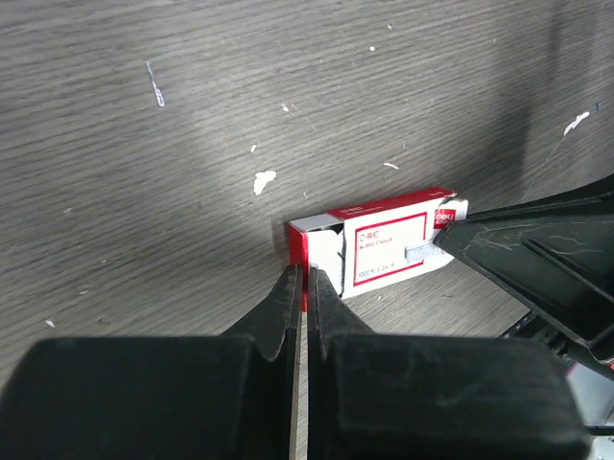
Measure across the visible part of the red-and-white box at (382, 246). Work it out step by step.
Real size ≈ 3.9 cm
Edge pixels: (370, 202), (392, 282)
Apparent size = √((392 - 370)² + (282 - 202)²) = 83 px
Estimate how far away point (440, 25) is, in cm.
16.2
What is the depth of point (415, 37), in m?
0.16
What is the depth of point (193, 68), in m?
0.11
